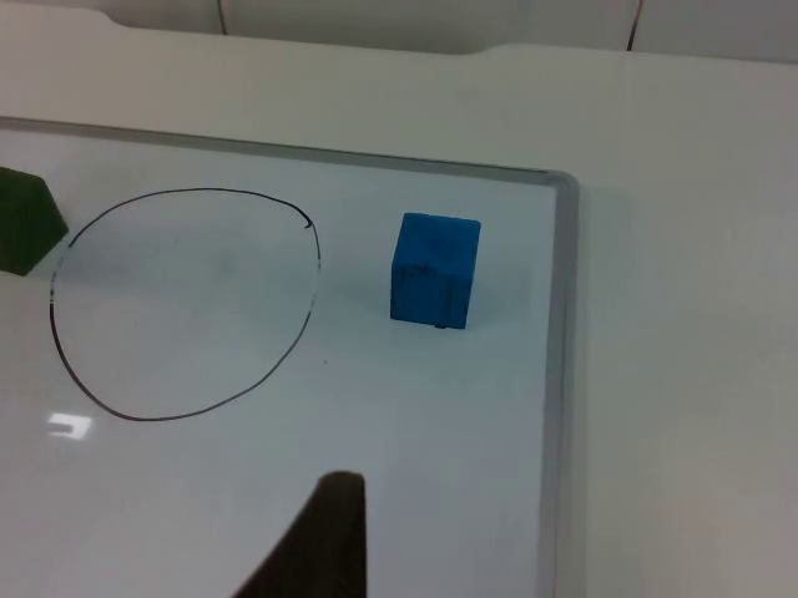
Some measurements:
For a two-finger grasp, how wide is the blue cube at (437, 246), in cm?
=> 4.9 cm.
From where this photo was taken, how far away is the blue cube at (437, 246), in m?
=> 0.467 m.
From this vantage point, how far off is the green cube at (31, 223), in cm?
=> 51.5 cm.
